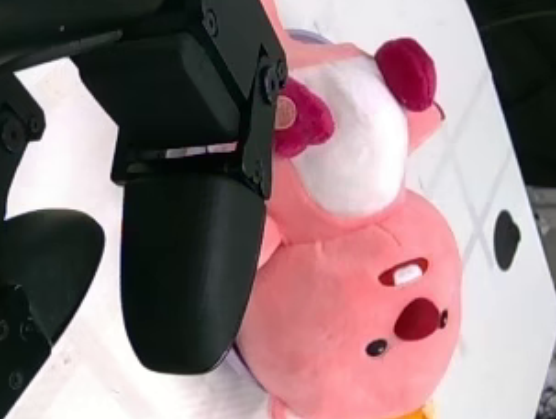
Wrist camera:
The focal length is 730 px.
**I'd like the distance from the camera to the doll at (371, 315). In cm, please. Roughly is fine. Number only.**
32

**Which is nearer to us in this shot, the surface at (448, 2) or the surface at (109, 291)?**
surface at (109, 291)

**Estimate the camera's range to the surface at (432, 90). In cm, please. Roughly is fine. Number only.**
32

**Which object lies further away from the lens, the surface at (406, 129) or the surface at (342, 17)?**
surface at (342, 17)

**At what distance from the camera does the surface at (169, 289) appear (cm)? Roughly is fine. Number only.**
11

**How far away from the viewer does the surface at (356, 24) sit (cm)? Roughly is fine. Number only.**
50

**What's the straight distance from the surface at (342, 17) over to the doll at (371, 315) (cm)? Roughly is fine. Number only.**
24

